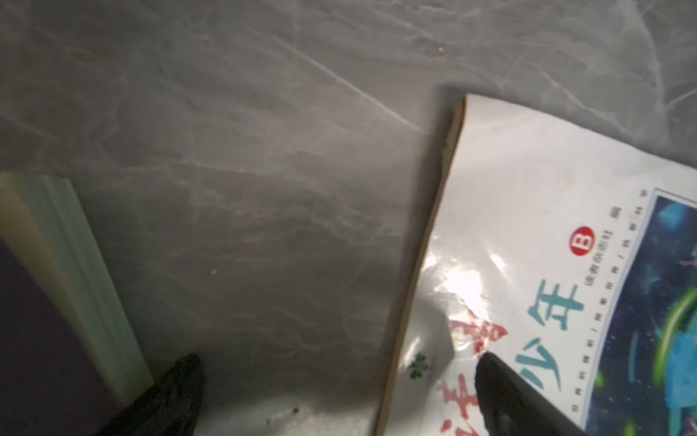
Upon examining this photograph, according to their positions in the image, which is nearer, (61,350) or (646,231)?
(61,350)

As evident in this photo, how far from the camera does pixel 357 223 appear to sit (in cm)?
10.6

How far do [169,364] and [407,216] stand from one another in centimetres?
9.6

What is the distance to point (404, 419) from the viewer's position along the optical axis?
10.5 cm

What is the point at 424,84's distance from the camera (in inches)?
4.31

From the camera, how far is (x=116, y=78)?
9.1 cm

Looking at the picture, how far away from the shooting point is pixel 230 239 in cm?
9.8

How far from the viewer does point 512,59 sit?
4.56 inches

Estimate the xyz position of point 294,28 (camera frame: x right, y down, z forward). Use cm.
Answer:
(-2.0, -6.4, 10.1)

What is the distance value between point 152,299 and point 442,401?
10.8 cm

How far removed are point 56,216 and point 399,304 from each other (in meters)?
0.116

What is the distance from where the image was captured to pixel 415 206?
110mm

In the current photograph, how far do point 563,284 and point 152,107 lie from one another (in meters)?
0.161

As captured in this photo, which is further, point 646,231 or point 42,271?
point 646,231

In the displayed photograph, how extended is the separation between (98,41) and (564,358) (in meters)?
0.201

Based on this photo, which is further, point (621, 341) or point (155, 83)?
point (621, 341)

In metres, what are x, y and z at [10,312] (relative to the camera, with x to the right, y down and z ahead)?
(-0.104, 0.027, 0.085)

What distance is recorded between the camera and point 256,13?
0.323 feet

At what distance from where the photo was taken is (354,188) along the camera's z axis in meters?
0.105

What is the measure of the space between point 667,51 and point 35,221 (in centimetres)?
24.9

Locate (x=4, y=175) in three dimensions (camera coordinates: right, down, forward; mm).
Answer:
(-105, -12, 83)
